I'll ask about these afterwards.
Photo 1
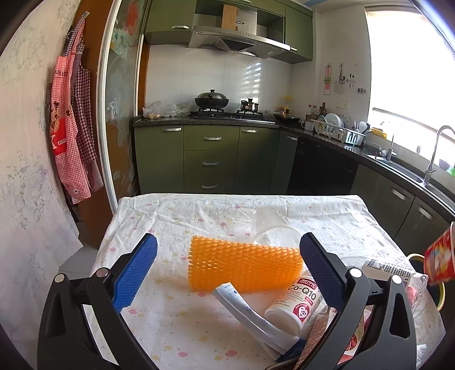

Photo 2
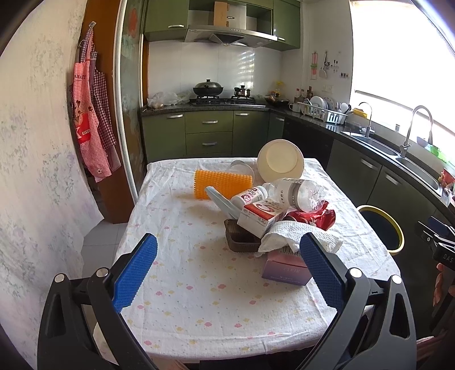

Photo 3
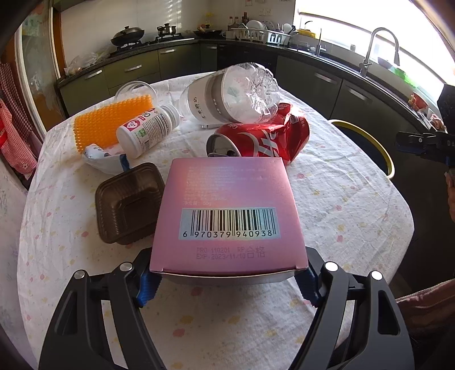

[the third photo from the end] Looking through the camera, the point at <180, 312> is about 158 mm away.
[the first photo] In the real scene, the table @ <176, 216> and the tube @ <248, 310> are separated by 208 mm, point to point.
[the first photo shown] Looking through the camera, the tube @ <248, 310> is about 133 mm away.
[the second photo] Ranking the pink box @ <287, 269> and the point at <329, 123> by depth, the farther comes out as the point at <329, 123>.
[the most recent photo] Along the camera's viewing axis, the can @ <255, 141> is 136 mm out.
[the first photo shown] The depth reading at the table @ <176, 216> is 299 mm.
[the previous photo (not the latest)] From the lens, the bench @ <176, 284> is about 234 mm away.
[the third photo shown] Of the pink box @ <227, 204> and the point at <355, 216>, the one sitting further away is the point at <355, 216>.
